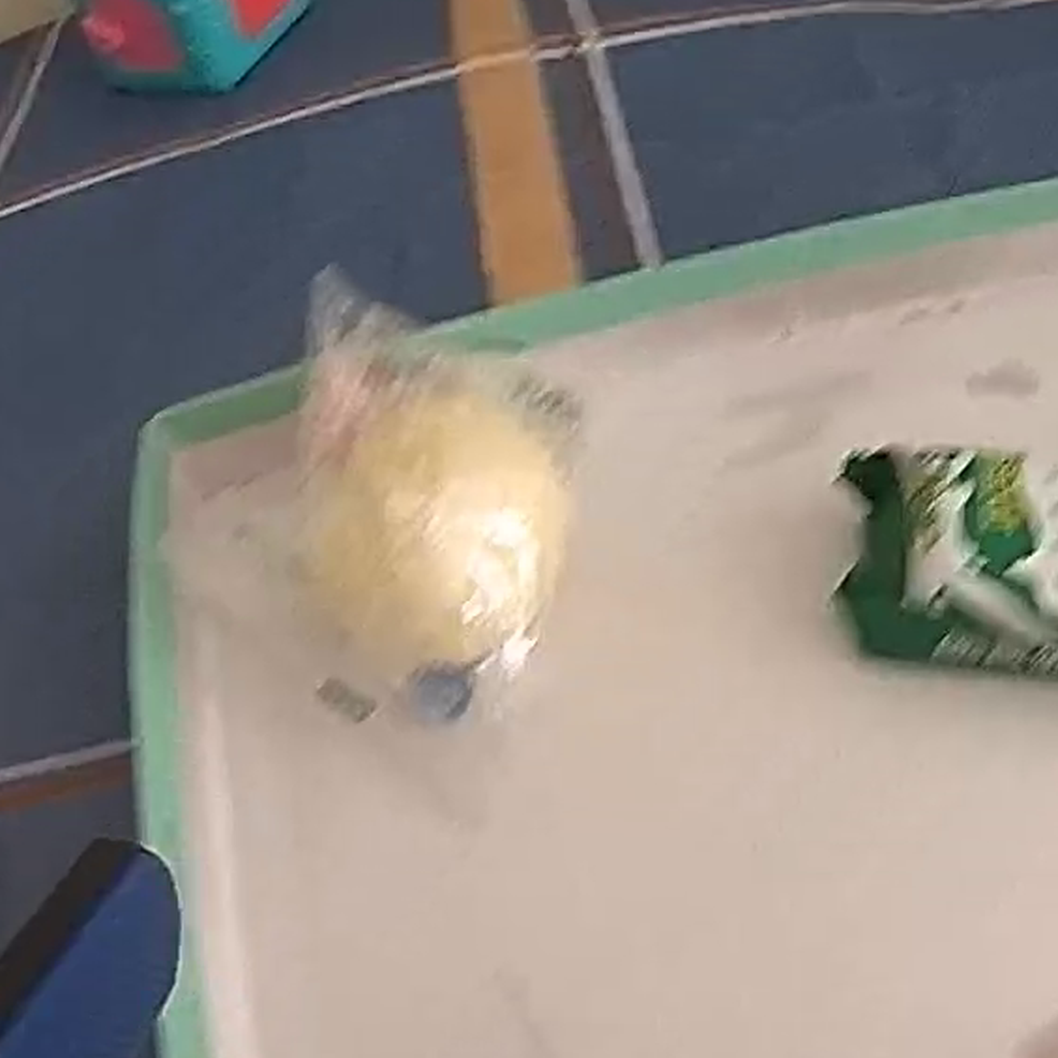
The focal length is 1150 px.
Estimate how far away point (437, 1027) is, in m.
0.206
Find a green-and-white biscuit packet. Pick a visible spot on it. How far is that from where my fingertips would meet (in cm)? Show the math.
Where the fingertips would meet: pixel (648, 827), depth: about 12.9 cm
Green-and-white biscuit packet: pixel (989, 557), depth: about 22.2 cm
Ahead = object depth - fingertip depth = 22.2 - 12.9 = 9.3 cm
Right of the fingertips: about 6.9 cm
Down from the fingertips: about -2.7 cm
Straight-line distance = sqrt(ahead^2 + right^2 + down^2) = sqrt(9.3^2 + 6.9^2 + (-2.7)^2) = 11.9 cm
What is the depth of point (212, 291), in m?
0.332
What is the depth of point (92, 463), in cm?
30.0
